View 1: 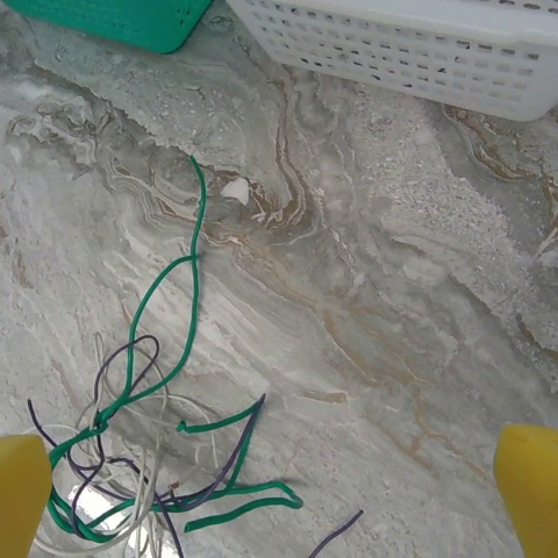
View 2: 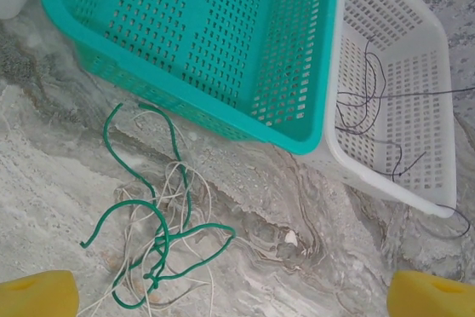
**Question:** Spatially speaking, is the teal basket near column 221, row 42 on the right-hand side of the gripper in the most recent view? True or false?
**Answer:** false

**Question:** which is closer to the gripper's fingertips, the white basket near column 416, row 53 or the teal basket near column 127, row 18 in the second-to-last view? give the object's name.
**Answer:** the white basket

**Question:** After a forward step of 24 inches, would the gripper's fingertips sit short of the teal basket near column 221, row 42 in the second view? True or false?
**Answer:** false

